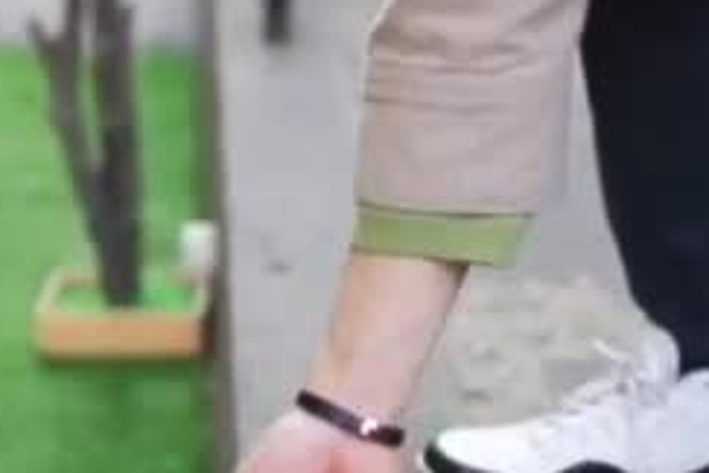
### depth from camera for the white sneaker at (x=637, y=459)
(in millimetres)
2303 millimetres

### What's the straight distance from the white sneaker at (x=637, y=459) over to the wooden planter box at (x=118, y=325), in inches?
48.0 inches

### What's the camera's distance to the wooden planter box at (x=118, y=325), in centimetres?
345.8 centimetres

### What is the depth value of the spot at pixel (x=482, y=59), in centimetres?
178.5 centimetres

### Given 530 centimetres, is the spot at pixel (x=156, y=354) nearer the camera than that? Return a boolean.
True

